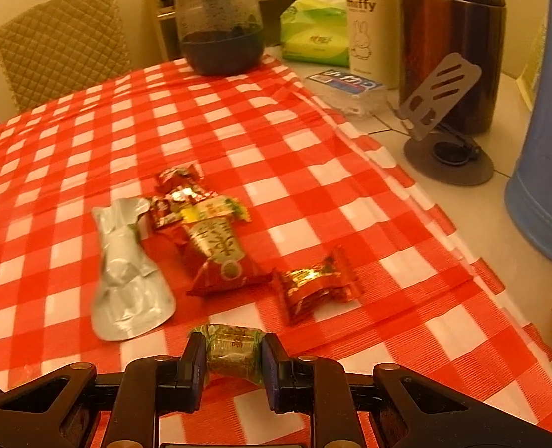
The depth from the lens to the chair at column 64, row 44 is 959 millimeters.
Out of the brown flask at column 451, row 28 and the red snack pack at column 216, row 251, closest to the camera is the red snack pack.
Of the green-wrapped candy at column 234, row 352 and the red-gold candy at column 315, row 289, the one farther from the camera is the red-gold candy.
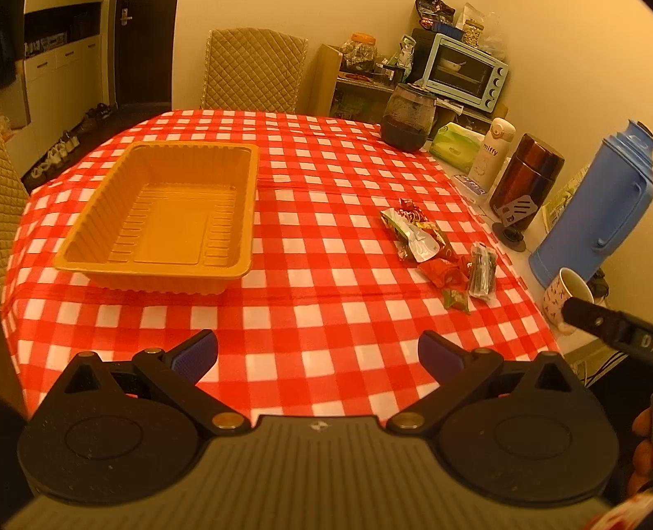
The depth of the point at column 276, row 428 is 58 millimeters.
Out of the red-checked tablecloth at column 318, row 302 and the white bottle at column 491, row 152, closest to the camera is the red-checked tablecloth.
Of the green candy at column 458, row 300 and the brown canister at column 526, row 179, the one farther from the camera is the brown canister.
